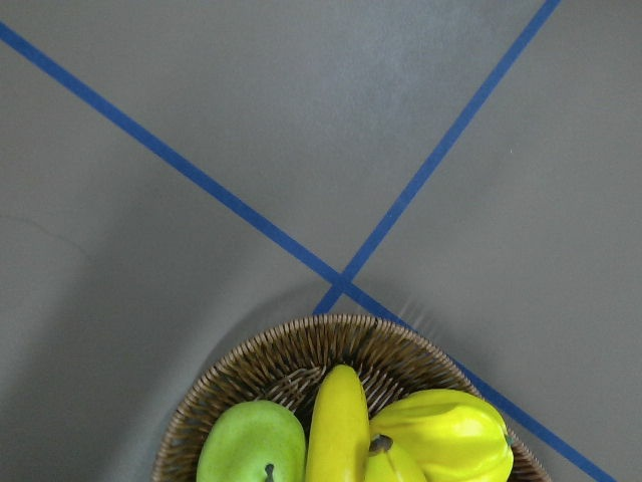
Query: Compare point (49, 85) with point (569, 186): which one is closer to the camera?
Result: Point (49, 85).
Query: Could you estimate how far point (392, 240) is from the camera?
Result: 35.3 centimetres.
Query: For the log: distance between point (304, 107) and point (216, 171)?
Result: 8.1 centimetres.
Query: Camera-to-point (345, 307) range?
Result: 34.7 centimetres.
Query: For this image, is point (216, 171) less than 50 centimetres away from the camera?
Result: Yes.
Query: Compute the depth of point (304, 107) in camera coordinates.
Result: 34.5 centimetres.
